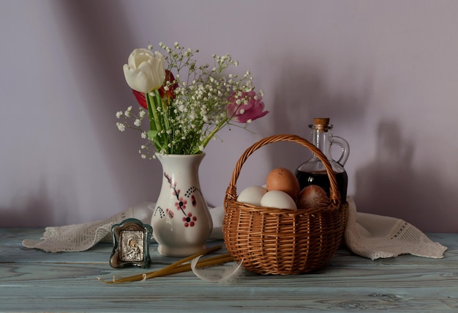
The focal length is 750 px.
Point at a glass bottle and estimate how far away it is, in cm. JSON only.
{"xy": [316, 165], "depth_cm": 118.0}
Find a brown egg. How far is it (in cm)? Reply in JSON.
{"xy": [283, 182], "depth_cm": 109.0}
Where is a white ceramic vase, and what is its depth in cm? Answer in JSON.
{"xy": [181, 207], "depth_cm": 114.8}
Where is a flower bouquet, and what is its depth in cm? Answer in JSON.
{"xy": [184, 132], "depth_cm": 112.3}
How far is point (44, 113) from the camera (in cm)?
132.8
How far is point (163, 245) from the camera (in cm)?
116.3
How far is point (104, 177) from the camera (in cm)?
134.6
